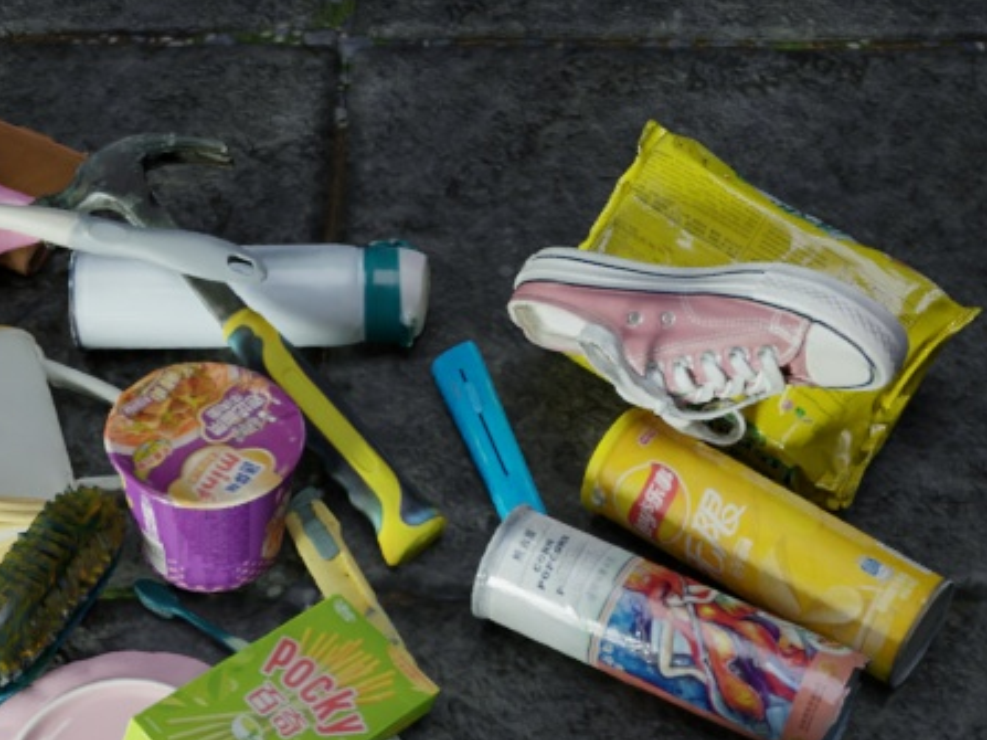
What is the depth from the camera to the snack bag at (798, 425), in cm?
124.2
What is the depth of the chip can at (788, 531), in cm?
116.8
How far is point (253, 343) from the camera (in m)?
1.213
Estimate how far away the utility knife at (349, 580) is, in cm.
118.4
